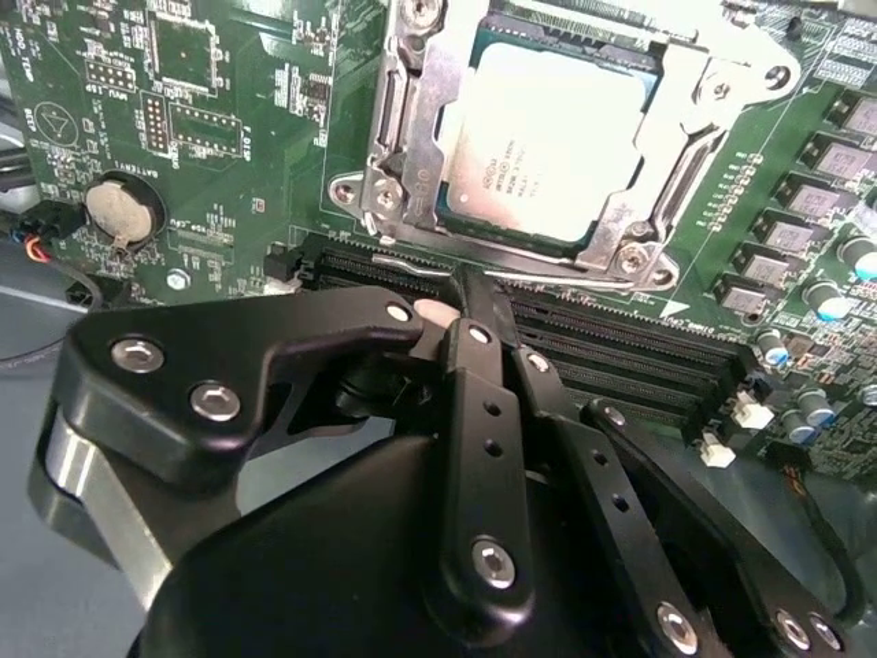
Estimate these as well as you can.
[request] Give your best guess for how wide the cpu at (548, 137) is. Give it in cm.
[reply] My estimate is 4.4 cm.
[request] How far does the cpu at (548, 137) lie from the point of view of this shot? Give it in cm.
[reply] It's about 13.1 cm away.
